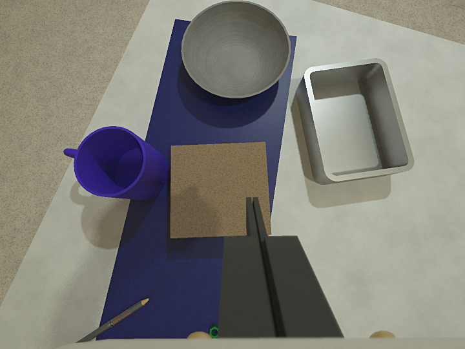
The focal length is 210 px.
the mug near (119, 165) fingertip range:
26.7 cm.
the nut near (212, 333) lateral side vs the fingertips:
Left.
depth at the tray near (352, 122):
32.9 cm.
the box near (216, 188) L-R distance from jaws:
3.3 cm left.
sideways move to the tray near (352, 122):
17.3 cm right.
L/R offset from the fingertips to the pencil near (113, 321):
17.0 cm left.
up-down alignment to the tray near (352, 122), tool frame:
3.0 cm up.
